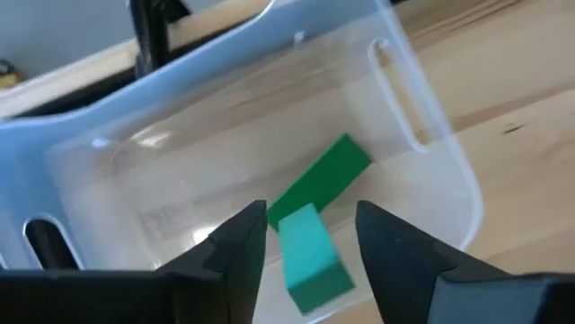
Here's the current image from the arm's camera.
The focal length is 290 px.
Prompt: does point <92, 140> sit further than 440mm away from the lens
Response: nope

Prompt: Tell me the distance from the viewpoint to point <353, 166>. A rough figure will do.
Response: Roughly 186mm from the viewpoint.

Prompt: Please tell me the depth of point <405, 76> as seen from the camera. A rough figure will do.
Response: Approximately 199mm.

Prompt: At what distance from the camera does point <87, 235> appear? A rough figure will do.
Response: Depth: 210mm.

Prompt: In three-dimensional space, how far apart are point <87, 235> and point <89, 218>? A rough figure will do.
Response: About 13mm, straight-line.

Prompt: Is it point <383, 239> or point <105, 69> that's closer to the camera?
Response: It looks like point <383, 239> is nearer.

